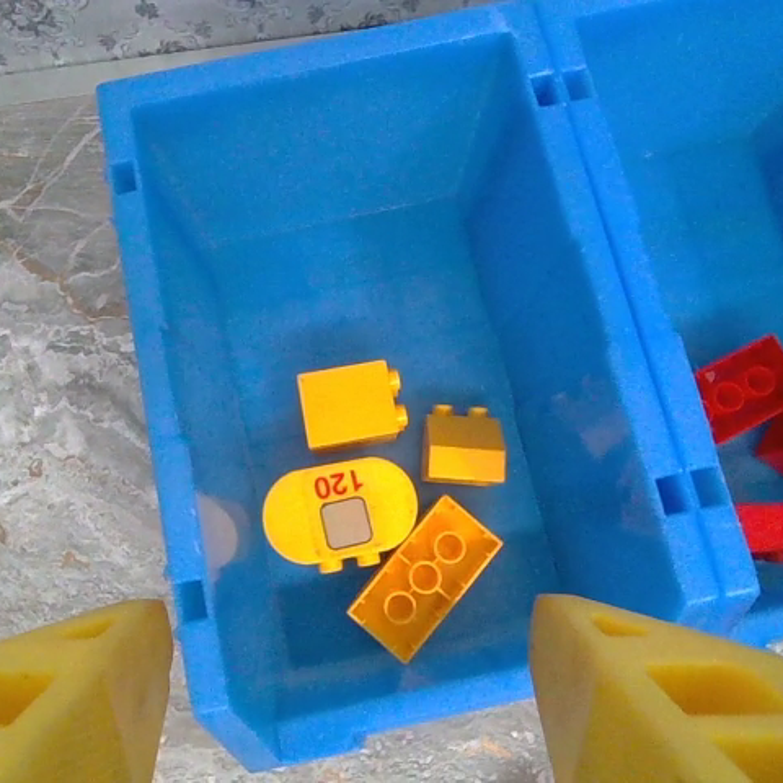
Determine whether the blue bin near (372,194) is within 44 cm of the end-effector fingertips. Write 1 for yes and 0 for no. 1
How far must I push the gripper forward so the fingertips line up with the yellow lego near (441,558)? about 14.2 cm
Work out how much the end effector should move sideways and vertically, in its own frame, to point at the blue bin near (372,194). right by 1.1 cm and up by 2.6 cm
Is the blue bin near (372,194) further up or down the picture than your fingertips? up
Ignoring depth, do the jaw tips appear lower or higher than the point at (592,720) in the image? higher
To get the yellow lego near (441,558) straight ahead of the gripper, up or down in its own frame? down
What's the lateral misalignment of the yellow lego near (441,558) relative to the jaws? right by 3.9 cm
